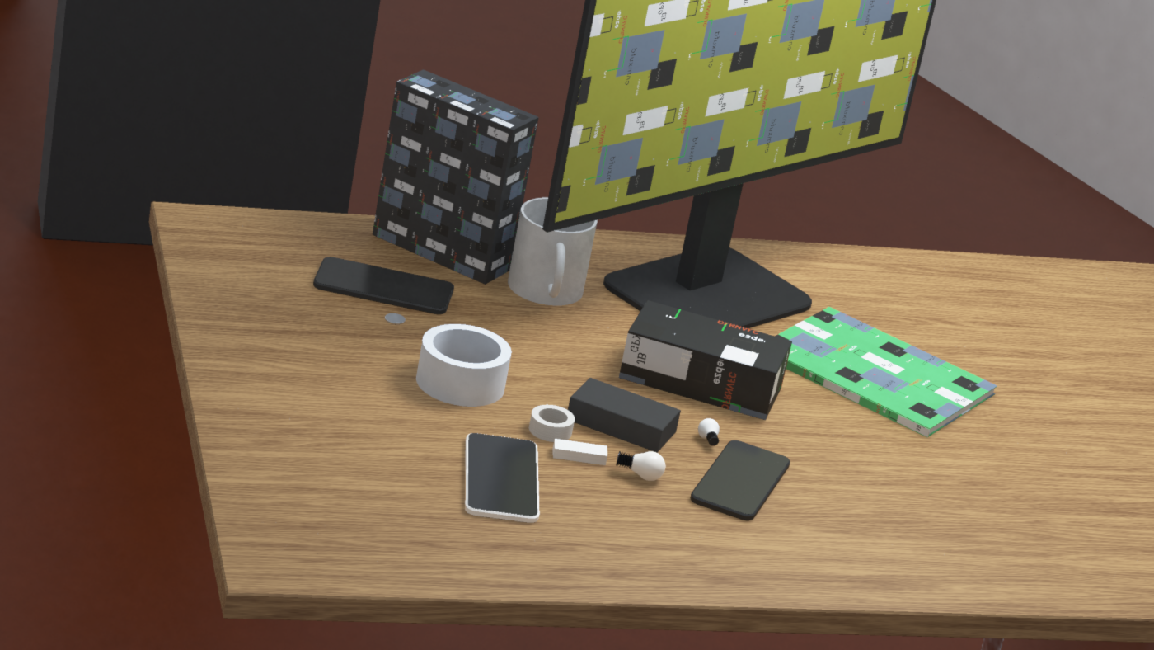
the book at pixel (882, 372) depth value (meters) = 3.51
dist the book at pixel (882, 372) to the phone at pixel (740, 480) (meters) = 0.35
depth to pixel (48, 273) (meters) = 5.15
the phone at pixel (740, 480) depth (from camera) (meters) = 3.23
